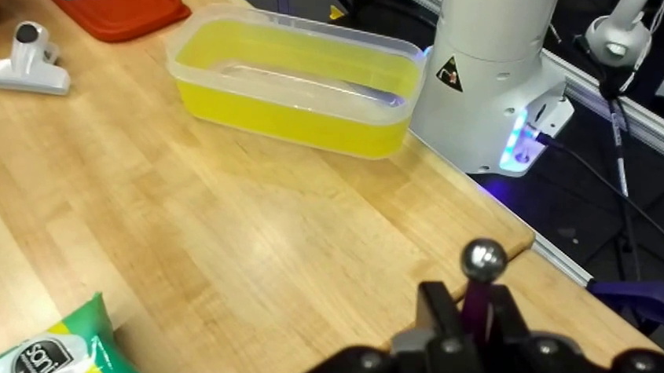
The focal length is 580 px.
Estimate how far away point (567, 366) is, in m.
0.121
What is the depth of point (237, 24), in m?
0.572
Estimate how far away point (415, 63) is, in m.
0.543
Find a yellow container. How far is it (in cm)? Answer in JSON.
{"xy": [290, 127], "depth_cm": 53.3}
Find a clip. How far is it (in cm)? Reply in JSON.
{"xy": [25, 69], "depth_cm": 56.8}
